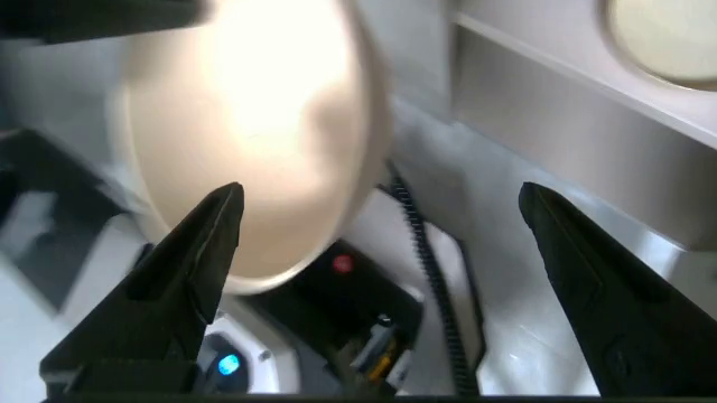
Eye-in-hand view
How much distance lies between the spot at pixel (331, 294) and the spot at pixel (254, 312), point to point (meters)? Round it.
0.17m.
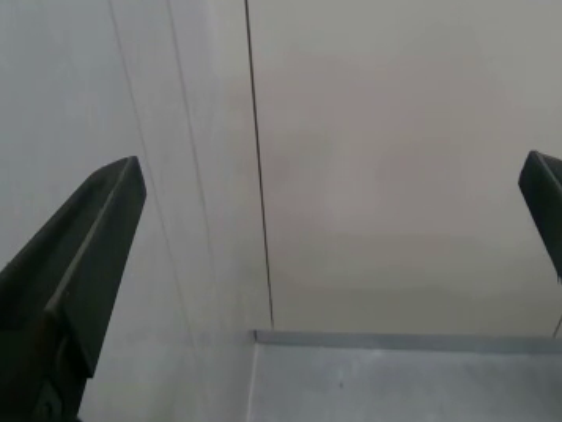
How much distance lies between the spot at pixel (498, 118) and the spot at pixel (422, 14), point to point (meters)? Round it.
0.14m.
